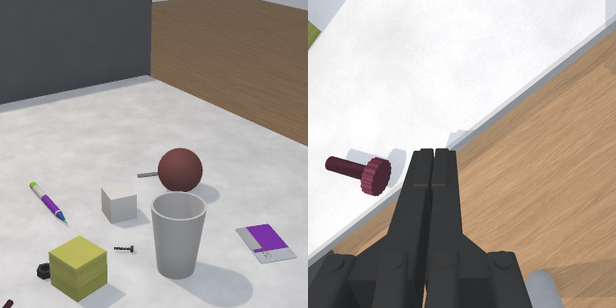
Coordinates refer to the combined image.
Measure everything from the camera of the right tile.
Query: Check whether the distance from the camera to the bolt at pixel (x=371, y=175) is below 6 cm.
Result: no
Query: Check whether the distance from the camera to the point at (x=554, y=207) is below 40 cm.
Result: no
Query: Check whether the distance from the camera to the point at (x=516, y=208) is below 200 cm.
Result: yes
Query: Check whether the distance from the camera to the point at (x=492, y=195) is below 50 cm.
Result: no
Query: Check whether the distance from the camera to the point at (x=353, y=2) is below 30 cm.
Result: yes
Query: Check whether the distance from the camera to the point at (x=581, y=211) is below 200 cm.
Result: yes
